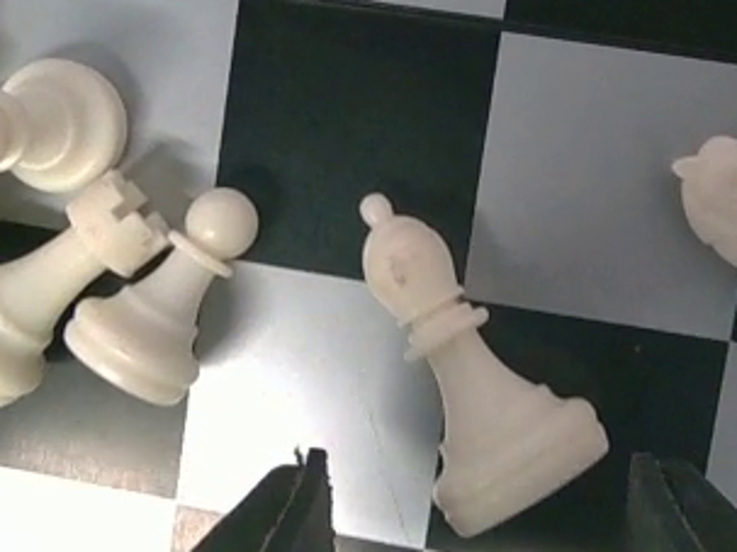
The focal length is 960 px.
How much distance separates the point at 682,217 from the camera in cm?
10.7

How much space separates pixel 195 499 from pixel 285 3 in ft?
0.203

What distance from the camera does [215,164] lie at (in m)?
0.116

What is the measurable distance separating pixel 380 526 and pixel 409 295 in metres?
0.031

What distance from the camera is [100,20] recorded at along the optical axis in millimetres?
116

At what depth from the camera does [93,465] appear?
12.5 centimetres

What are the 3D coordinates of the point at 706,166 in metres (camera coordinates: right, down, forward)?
(0.037, -0.012, 0.100)

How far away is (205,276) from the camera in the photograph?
112 millimetres

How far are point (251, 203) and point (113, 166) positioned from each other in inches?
0.66

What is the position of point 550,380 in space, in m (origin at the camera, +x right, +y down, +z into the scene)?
(0.022, 0.012, 0.113)

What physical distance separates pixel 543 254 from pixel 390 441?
0.029 m

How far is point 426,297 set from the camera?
107 millimetres

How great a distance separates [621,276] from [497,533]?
35mm

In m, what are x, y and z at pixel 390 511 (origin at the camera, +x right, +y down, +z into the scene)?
(0.003, 0.028, 0.119)

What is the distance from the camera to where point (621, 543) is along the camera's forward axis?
0.115 metres

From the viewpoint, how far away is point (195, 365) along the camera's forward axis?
11.3 centimetres

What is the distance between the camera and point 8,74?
0.390ft
